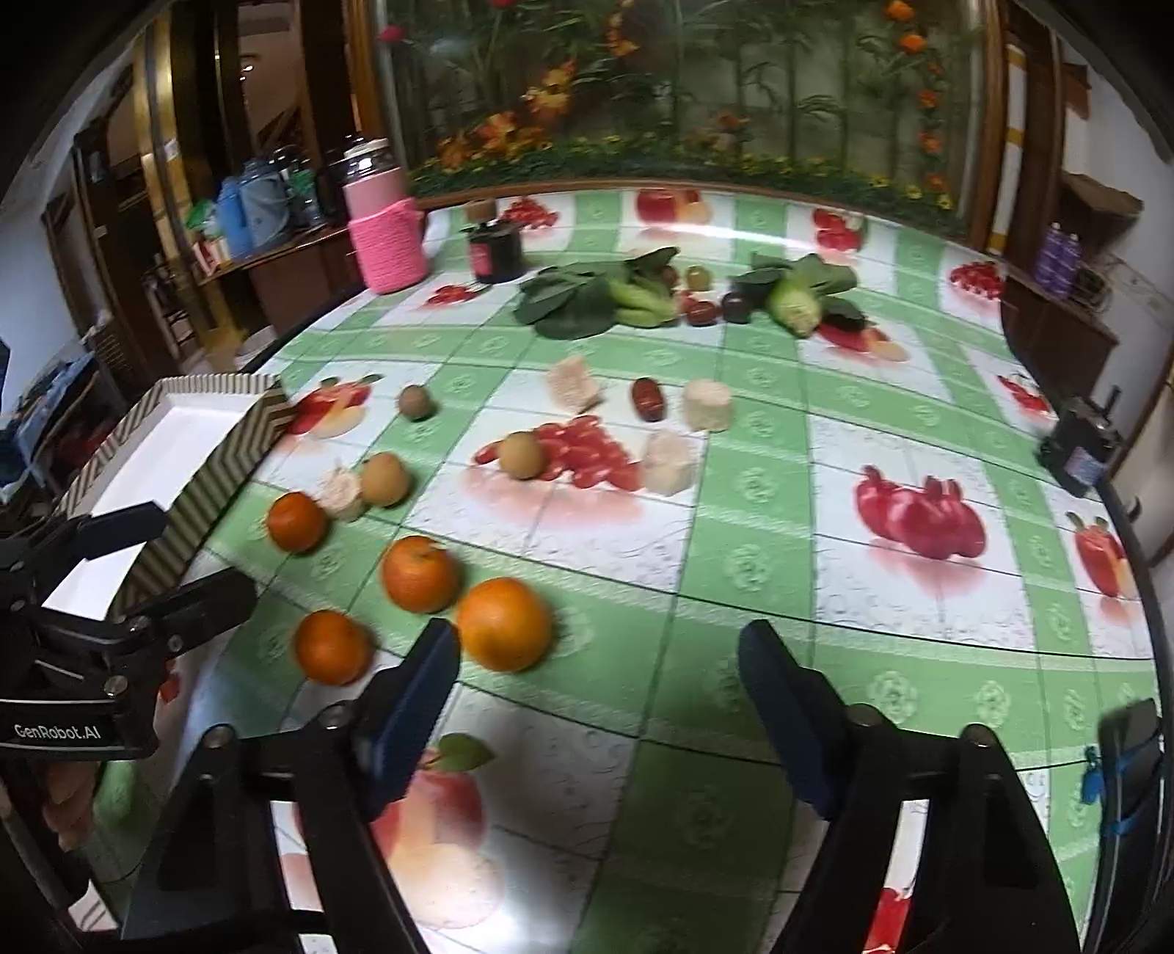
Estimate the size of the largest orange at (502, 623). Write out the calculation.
Physical size ≈ 3.3 cm
Opposite edges: (469, 590), (538, 659)
Size in pixels = √((538 - 469)² + (659 - 590)²) = 98 px
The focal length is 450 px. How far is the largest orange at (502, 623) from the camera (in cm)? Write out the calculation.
Distance = focal length · physical size / size in pixels = 450 · 3.3 / 98 = 15.2 cm
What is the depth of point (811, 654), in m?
0.155
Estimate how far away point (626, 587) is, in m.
0.181
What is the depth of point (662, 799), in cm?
12.4
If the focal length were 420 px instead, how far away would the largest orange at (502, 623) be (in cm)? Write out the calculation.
Distance = focal length · physical size / size in pixels = 420 · 3.3 / 98 = 14.1 cm
